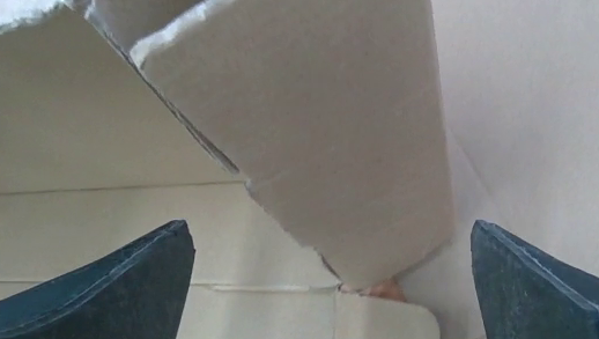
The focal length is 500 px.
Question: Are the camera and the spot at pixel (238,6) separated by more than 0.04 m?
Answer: yep

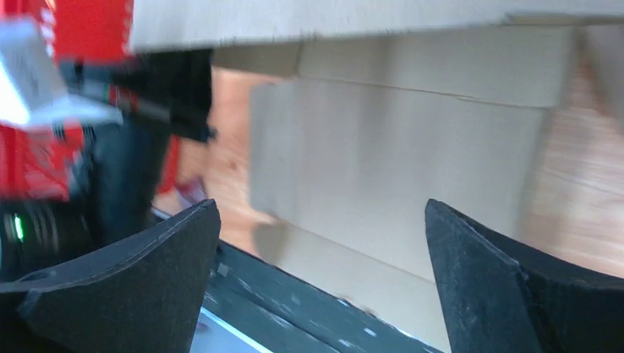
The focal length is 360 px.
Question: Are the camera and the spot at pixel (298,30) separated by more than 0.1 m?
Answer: yep

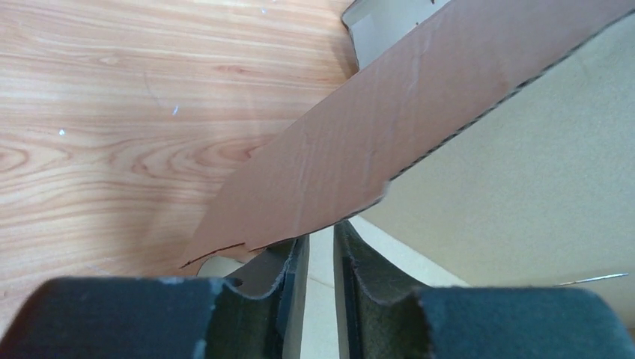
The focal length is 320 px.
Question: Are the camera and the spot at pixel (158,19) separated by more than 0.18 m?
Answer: yep

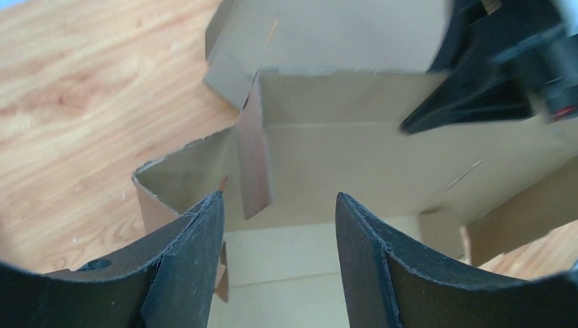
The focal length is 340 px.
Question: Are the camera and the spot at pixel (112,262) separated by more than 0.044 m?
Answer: yep

